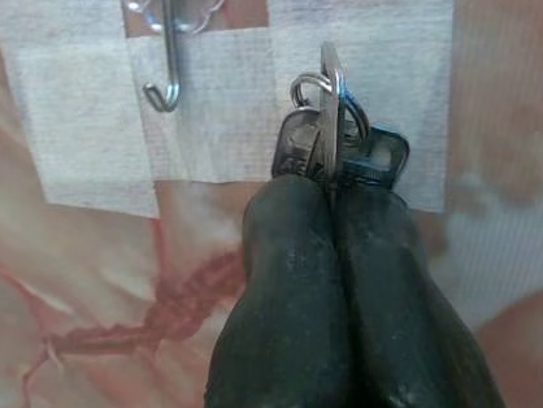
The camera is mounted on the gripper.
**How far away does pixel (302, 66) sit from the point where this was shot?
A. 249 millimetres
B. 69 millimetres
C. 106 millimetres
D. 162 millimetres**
C

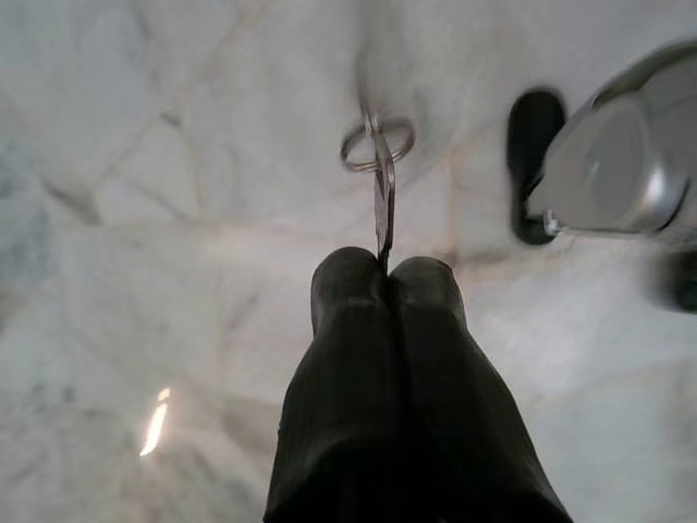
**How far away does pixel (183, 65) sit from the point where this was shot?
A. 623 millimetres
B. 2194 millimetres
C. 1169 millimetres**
A

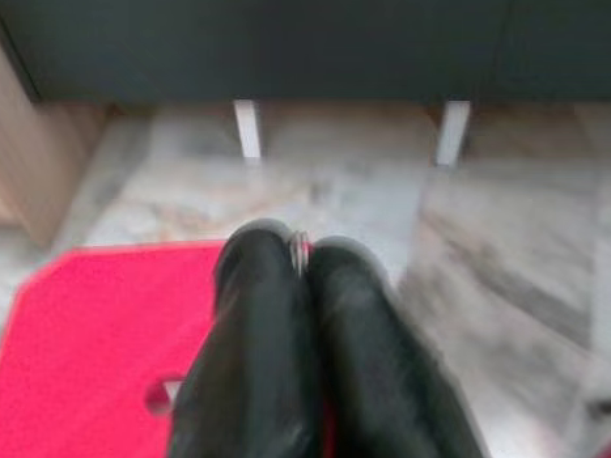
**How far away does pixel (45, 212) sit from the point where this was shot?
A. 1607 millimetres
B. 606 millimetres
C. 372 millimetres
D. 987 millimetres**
D

